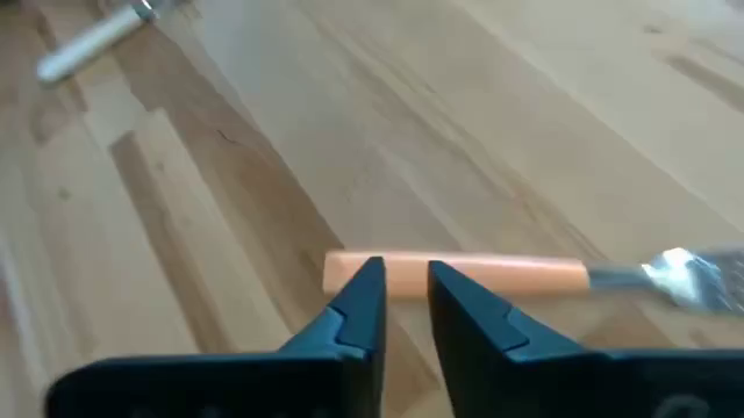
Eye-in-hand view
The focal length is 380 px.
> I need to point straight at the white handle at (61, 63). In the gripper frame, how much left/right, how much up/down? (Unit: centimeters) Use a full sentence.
It's 24.2 cm to the left and 5.9 cm up in the gripper's frame.
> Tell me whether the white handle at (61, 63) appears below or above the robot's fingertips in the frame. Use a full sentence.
In the frame, the white handle at (61, 63) is above the robot's fingertips.
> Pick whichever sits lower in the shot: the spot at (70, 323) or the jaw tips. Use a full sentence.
The spot at (70, 323) is lower in the shot.
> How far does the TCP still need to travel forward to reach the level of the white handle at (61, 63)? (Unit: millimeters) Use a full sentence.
To be level with the white handle at (61, 63), the gripper must still advance 196 mm.
